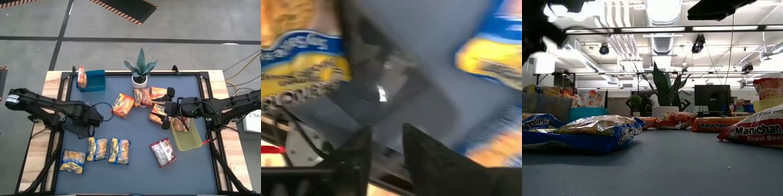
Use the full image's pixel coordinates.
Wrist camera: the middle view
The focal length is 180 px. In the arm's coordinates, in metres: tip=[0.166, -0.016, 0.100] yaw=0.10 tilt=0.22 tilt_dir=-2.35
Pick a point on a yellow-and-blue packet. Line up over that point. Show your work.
Yellow-and-blue packet: pixel (277, 71)
Going straight down, the gripper lands at: (396, 72)
Offset right in the picture: about -0.081 m
Offset up in the picture: about 0.027 m
Picture right, in the arm's axes = (cos(yaw), sin(yaw)) = (cos(0.10), sin(0.10)) = (0.995, 0.100)
Picture up, in the arm's axes = (-sin(yaw), cos(yaw)) = (-0.100, 0.995)
Move = offset right * picture right + offset up * picture up = -0.081 * (0.995, 0.100) + 0.027 * (-0.100, 0.995) = (-0.083, 0.019) m
Target = tip + move = (0.166, -0.016) + (-0.083, 0.019) = (0.083, 0.003) m
Distance to move = sqrt((-0.083)^2 + 0.019^2) = 0.085 m
Lined up before moving (within 0.02 m)? 0.085 >= 0.02, so no
